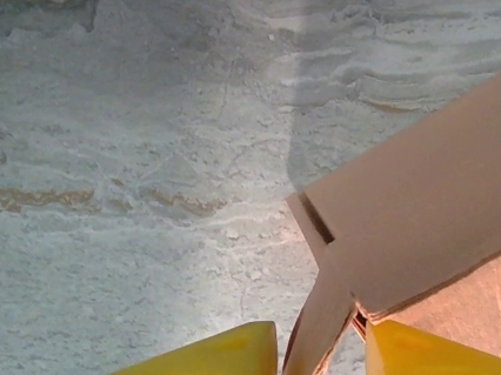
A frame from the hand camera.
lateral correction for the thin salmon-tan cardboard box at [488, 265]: right
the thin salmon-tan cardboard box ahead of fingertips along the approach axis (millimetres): 15
